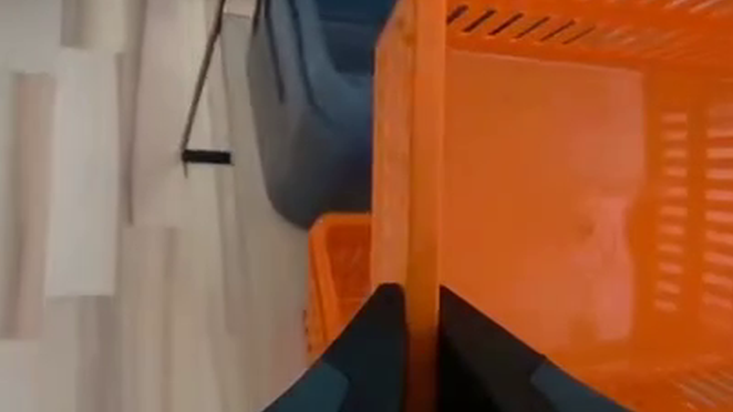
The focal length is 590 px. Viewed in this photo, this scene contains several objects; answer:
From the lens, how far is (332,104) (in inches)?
8.68

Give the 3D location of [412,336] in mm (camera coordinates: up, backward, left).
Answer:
(-21, -94, -7)

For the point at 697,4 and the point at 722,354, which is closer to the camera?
the point at 697,4

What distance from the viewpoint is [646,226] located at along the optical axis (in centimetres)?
22.6

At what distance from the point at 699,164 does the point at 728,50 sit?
0.051 m

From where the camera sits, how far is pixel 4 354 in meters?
0.339

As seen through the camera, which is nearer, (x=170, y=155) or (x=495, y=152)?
(x=495, y=152)

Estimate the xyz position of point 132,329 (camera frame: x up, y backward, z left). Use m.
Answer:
(-0.078, -0.374, 0.149)

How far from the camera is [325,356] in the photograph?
0.249ft

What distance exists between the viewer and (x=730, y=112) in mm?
231

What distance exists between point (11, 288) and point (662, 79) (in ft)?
1.209

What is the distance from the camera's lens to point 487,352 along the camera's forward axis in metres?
0.078

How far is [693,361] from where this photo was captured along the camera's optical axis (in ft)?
0.756

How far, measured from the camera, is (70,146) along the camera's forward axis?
16.39 inches

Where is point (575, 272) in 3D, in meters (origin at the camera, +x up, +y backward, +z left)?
(-0.024, -0.217, -0.077)

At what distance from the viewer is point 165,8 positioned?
0.511 meters

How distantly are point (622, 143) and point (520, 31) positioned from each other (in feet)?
0.223

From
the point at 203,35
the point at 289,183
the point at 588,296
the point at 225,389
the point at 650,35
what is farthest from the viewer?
the point at 203,35

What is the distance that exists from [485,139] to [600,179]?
0.166 ft

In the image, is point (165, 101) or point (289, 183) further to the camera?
point (165, 101)

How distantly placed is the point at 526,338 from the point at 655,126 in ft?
0.311

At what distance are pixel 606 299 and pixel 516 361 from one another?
16.5 cm

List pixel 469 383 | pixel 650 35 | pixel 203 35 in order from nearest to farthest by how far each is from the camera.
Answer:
pixel 469 383
pixel 650 35
pixel 203 35
